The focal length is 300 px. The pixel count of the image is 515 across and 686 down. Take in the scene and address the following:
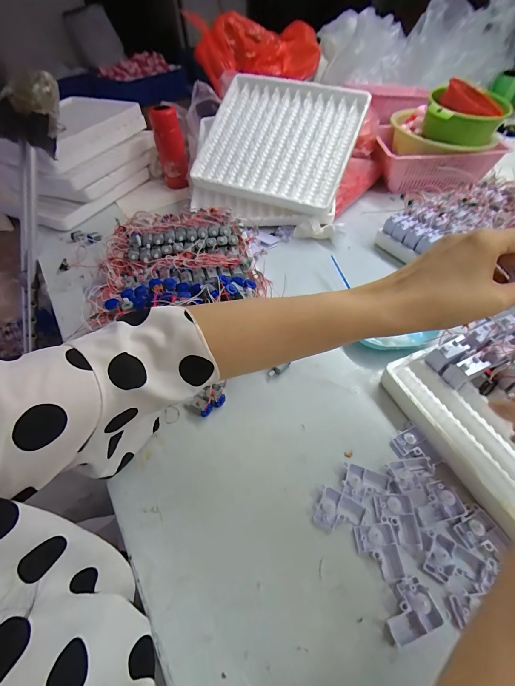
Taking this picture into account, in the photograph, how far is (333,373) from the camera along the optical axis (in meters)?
0.435

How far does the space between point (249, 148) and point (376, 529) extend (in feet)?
2.446

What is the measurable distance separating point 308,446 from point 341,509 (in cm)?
7.3

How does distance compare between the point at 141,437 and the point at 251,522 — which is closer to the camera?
the point at 251,522

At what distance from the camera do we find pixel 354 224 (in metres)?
0.670

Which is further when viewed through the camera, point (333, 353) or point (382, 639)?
point (333, 353)

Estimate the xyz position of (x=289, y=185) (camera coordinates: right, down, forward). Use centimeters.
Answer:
(6.7, -33.5, 64.7)

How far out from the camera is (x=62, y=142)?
0.722 meters

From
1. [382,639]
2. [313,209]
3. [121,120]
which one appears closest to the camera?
[382,639]

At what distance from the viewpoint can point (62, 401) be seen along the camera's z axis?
21.4 cm

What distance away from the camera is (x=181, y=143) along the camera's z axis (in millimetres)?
799

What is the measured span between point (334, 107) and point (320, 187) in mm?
192

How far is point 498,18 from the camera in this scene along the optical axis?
99.3 centimetres

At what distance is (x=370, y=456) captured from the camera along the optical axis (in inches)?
13.92

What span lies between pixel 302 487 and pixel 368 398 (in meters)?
0.148

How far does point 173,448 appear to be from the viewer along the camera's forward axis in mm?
375

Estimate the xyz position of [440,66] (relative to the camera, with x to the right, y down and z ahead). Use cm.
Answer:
(56.2, -85.2, 93.6)

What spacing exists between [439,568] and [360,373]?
223 mm

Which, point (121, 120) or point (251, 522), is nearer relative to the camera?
point (251, 522)

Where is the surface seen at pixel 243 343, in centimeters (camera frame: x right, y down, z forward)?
(-1.2, 0.1, 26.5)

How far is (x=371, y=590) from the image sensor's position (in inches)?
11.01

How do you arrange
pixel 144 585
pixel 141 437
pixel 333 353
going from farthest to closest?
pixel 333 353 → pixel 141 437 → pixel 144 585

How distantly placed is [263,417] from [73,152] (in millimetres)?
813
